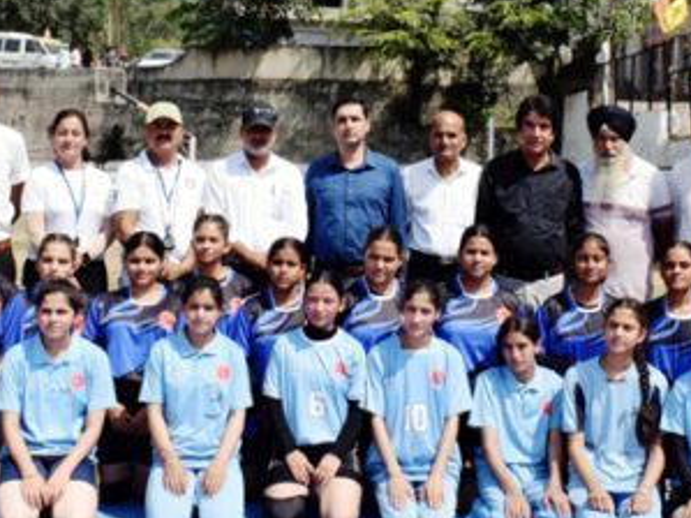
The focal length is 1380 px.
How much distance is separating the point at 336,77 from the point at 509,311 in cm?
1611

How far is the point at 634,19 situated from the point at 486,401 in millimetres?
18044

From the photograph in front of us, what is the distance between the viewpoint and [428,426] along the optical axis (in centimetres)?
590

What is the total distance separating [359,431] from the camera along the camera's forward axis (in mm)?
5994

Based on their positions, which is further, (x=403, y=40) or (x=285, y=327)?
(x=403, y=40)

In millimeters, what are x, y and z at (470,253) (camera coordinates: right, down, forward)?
(548, -25, 6047)

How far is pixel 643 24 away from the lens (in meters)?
23.3

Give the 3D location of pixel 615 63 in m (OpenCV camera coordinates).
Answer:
(4.72, -3.41, 23.93)

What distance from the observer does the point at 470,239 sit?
606cm

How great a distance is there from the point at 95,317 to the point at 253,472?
3.32ft

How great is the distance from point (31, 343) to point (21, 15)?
30440 millimetres

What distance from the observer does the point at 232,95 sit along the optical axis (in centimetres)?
2399

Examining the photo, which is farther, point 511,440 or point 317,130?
point 317,130

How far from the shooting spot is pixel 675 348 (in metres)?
5.96

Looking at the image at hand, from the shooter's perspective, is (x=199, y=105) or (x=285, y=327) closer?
(x=285, y=327)

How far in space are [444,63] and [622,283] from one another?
1546 centimetres

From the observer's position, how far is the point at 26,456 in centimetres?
584

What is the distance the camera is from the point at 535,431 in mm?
5864

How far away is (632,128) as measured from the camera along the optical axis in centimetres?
623

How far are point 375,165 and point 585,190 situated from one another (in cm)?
102

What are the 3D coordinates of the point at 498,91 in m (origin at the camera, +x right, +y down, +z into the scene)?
(2.50, -2.75, 22.55)
